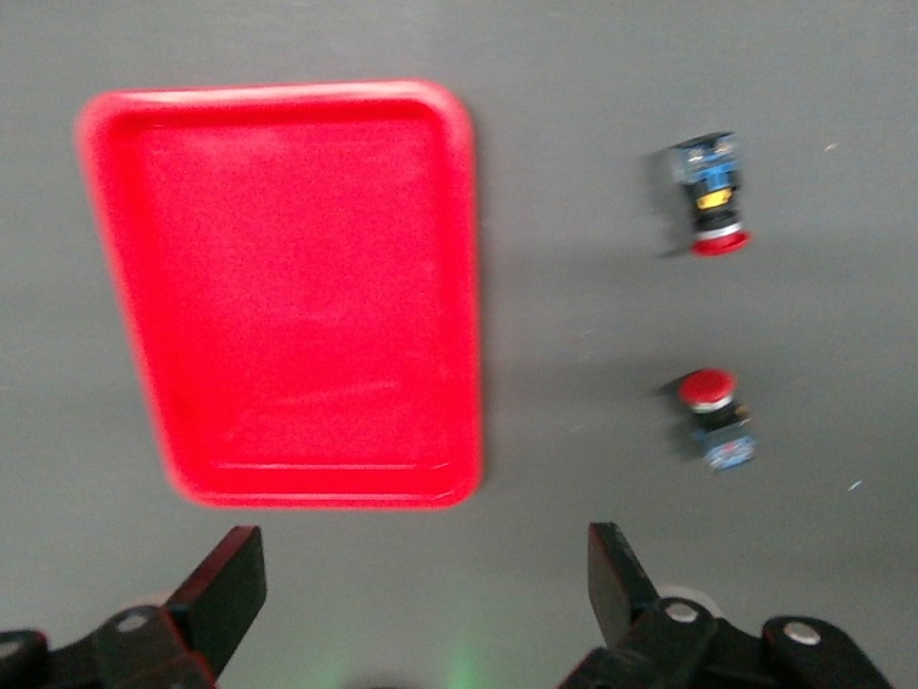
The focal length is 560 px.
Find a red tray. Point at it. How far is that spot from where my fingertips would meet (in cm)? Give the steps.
Where the fingertips would meet: at (428, 561), depth ≈ 16.4 cm
Red tray: at (289, 226), depth ≈ 41.4 cm
Forward = object depth − fingertip depth = 41.4 − 16.4 = 25.0 cm
Right of the fingertips ≈ -12.0 cm
Down from the fingertips ≈ -15.5 cm
Distance = √(forward² + right² + down²) = √(25.0² + (-12.0)² + (-15.5)²) = 31.8 cm
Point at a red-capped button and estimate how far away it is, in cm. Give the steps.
Pixel: (706, 391)
Edges: (679, 389), (733, 389)
Apparent span = 733 − 679 = 54 px
Real span ≈ 4.0 cm
Distance from the camera = focal length × real span / apparent span = 560 × 4.0 / 54 = 41.5 cm
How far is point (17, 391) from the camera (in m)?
0.477
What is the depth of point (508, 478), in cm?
48.4
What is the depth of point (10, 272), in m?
0.438
